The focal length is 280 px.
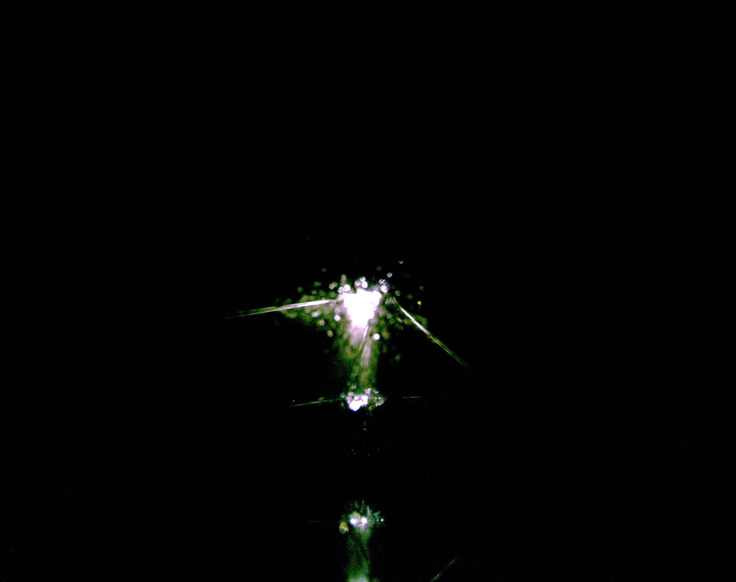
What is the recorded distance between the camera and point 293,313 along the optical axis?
1900 centimetres

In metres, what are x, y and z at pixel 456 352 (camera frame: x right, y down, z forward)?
(1.87, 1.40, 6.17)

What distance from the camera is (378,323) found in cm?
1306

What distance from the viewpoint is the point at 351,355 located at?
22.0 ft

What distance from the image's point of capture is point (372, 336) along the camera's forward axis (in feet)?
29.6

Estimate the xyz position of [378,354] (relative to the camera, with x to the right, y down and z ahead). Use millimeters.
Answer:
(131, 1561, 6674)

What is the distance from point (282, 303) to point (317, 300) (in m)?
33.5

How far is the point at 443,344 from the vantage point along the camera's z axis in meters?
7.45

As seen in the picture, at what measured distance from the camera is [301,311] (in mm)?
20667

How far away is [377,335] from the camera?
9.33 metres

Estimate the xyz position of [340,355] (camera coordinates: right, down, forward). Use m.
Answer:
(-0.78, 1.56, 6.61)

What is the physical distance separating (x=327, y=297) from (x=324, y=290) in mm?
777

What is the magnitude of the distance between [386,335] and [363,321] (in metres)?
4.79

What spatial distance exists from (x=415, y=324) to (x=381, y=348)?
549 cm

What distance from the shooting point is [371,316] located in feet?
56.7

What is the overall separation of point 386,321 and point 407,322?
1.05 m

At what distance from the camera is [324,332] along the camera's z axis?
9916 millimetres
